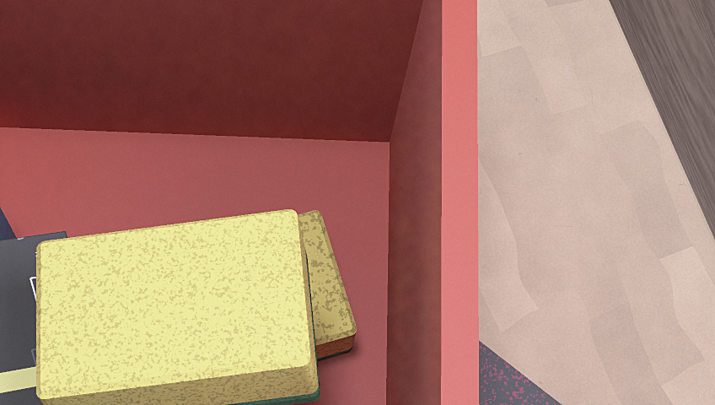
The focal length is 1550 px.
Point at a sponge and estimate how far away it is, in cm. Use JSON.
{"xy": [178, 315], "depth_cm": 50.3}
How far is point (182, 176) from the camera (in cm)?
70.7
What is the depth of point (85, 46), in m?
0.618
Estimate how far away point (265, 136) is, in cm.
71.3
